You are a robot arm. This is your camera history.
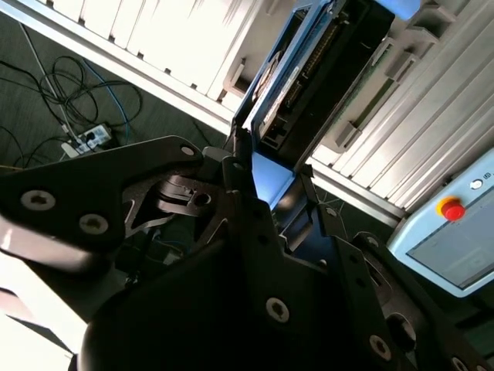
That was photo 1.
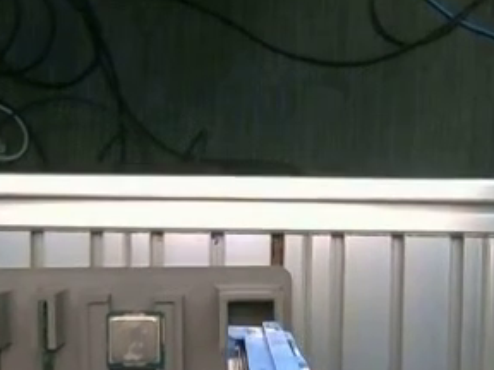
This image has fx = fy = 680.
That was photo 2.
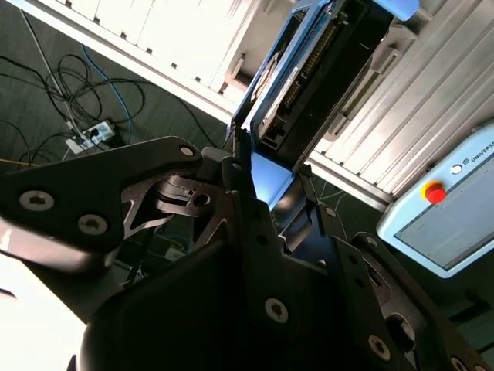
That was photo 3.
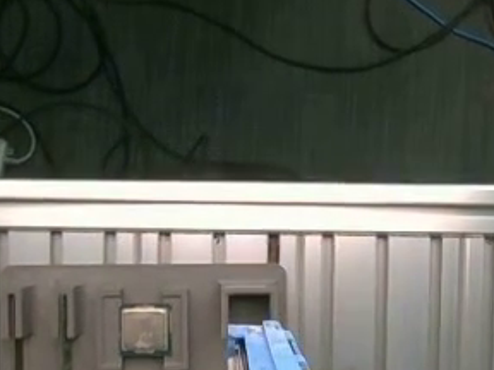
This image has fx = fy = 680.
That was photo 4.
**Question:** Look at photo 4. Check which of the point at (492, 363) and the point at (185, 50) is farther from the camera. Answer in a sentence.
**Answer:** The point at (185, 50) is the farther one.

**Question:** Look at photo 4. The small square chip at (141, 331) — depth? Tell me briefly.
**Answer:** Around 0.47 m.

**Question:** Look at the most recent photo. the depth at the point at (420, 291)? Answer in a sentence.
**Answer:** The camera is 0.50 m from the point at (420, 291).

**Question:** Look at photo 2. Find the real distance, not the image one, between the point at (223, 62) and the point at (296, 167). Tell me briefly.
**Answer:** Around 0.24 m.

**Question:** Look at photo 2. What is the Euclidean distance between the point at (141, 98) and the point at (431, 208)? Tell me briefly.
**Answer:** Roughly 0.92 m.

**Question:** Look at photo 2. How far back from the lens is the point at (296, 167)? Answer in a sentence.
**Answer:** That's 1.30 m.

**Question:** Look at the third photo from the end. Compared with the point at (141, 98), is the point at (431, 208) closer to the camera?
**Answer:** Yes.

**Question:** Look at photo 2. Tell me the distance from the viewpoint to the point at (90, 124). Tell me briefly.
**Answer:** Approximately 1.29 m.

